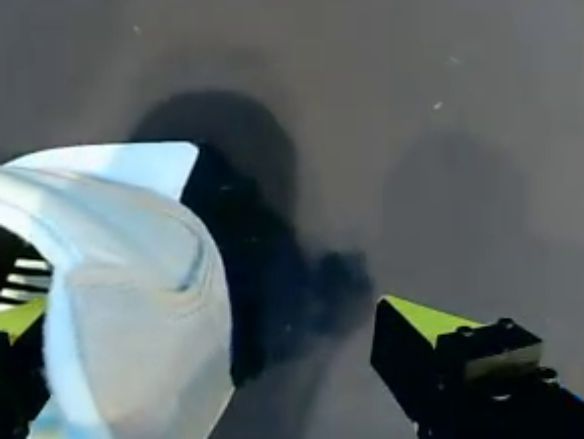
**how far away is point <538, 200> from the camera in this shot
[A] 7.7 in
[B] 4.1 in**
[A]

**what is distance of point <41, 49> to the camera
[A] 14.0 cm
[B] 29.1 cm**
[A]

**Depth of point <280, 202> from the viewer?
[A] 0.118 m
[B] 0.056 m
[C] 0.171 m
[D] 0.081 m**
[C]

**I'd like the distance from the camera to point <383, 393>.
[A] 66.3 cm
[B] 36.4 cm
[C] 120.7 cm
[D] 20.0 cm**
[D]

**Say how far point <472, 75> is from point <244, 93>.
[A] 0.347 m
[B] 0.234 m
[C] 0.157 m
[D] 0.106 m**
[D]

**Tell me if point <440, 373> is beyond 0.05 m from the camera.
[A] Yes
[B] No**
[A]

